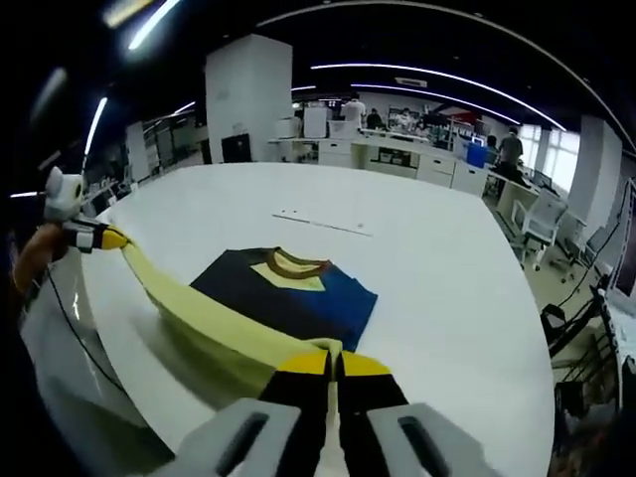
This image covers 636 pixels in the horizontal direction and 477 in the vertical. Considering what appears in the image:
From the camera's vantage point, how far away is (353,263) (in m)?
0.42

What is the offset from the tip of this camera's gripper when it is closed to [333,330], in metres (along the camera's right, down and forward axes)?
(-0.005, 0.055, 0.162)

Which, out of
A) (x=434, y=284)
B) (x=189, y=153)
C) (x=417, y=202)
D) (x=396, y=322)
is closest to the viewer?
(x=396, y=322)

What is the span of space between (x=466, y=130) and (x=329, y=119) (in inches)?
166.07

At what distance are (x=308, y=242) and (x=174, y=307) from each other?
1.117ft

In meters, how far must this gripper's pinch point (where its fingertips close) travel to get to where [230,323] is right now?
0.10

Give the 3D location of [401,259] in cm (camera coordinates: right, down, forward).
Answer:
(15.6, 1.2, 43.1)

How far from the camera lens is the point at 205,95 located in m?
2.17

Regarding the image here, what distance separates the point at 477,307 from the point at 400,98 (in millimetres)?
6508

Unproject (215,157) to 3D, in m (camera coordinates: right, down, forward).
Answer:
(-1.781, -1.514, 2.674)

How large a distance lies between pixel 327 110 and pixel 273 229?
224.4 centimetres

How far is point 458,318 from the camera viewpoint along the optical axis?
0.30 metres

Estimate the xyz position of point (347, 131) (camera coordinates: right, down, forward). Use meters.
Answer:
(0.205, -1.388, 2.078)

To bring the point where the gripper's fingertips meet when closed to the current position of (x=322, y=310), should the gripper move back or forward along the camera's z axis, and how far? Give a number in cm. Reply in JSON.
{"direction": "forward", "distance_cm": 19.1}

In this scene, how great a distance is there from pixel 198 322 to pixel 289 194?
641 millimetres

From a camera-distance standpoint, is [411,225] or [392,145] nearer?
[411,225]

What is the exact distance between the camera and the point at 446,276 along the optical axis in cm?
38.6

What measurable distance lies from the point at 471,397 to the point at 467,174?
2304 mm

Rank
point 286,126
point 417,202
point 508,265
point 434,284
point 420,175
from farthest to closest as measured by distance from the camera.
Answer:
point 286,126 → point 420,175 → point 417,202 → point 508,265 → point 434,284

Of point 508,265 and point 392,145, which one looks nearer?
point 508,265

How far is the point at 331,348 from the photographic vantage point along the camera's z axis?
12.2 centimetres

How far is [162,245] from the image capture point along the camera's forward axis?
0.47 metres

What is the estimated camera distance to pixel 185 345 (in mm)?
234

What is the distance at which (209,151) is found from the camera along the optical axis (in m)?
2.78

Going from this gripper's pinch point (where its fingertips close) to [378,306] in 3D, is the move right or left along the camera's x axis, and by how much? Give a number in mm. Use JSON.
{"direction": "right", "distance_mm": 69}

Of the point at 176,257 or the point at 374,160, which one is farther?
the point at 374,160

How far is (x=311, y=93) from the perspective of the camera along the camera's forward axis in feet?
15.73
